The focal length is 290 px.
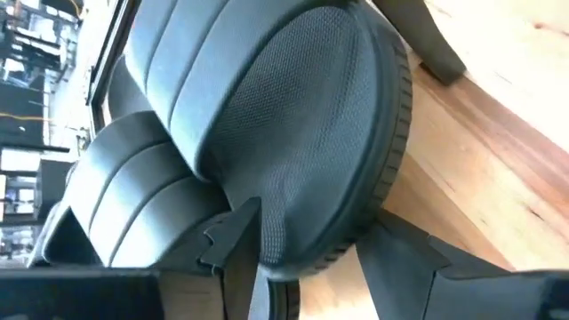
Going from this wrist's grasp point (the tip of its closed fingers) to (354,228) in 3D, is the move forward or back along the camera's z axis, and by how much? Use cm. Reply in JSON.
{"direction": "back", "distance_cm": 1.8}

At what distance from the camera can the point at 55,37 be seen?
472.8 cm

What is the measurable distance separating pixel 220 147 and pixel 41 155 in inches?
189.09

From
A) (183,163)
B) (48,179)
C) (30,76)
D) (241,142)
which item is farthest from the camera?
(30,76)

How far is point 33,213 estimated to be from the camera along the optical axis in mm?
2923

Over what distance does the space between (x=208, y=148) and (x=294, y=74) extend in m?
0.05

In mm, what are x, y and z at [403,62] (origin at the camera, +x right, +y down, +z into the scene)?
(37, -32, 91)

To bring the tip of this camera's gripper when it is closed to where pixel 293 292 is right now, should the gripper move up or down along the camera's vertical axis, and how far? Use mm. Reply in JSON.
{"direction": "down", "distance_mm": 37}

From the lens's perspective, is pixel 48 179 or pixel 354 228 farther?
pixel 48 179

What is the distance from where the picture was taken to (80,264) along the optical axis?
257 mm

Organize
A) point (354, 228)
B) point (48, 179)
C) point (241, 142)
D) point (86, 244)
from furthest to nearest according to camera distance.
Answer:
point (48, 179) → point (86, 244) → point (241, 142) → point (354, 228)

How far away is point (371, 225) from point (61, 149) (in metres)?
5.05

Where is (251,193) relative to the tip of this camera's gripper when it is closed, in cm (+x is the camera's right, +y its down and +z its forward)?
(-2.5, -0.6, 0.9)

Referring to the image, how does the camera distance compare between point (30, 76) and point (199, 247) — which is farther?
point (30, 76)

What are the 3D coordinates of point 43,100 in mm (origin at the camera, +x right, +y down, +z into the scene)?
(-3877, -981, 4540)

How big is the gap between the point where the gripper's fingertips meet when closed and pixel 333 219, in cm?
2.0

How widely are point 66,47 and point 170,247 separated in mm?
6253

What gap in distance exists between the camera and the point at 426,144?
151 millimetres

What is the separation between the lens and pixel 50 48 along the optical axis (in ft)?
15.36

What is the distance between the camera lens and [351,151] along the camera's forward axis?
0.09 m

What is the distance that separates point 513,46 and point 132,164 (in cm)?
19.0

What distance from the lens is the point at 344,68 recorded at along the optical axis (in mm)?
92

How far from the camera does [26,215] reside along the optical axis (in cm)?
309.9

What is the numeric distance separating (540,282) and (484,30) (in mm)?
144

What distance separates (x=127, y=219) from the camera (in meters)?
0.14

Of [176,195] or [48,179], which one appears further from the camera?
[48,179]

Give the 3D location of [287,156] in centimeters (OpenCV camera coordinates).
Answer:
(0.0, -0.2, 10.6)
